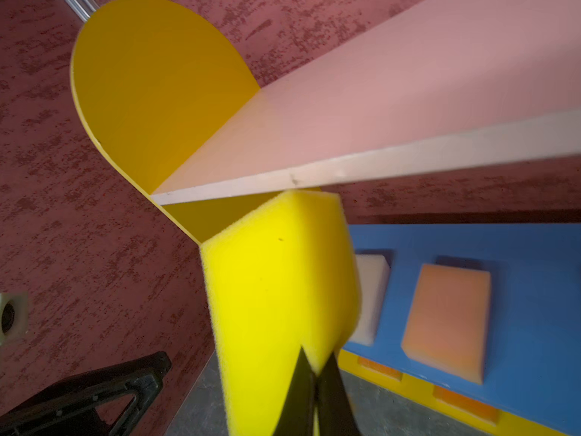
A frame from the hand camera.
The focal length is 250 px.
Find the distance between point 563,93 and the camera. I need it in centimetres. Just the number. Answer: 5.8
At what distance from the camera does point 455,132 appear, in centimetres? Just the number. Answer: 7.1
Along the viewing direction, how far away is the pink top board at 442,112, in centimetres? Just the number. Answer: 8.2
